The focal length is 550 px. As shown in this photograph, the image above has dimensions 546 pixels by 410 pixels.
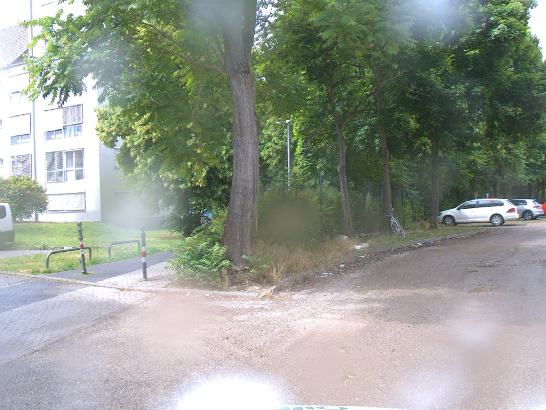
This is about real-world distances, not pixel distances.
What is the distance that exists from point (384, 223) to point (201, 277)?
1539cm

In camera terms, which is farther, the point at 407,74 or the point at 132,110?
the point at 407,74

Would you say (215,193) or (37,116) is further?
(37,116)

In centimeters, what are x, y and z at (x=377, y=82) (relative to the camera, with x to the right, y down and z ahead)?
(359, -400, 1887)

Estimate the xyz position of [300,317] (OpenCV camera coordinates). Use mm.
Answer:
(369, 1438, 7395)

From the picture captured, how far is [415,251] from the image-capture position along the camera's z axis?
50.5 ft

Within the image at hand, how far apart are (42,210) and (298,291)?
3409cm

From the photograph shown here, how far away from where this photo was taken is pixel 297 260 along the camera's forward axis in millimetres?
10597

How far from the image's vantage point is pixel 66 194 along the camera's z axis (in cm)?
4137

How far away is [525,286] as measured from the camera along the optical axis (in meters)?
9.17

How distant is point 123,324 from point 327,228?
31.1 ft

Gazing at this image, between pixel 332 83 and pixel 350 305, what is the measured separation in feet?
26.7

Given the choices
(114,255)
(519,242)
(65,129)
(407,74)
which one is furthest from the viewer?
(65,129)

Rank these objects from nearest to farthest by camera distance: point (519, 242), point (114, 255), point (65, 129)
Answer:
point (114, 255)
point (519, 242)
point (65, 129)

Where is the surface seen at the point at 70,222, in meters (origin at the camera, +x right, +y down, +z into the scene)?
(-14.04, 1.13, 38.34)

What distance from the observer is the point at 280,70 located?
1321 centimetres

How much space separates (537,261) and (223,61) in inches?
323

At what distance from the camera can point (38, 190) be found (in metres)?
38.6

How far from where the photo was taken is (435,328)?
254 inches

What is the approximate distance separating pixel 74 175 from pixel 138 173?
751 inches

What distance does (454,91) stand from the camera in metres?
18.1

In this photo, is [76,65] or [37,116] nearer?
[76,65]

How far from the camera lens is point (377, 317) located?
723 centimetres
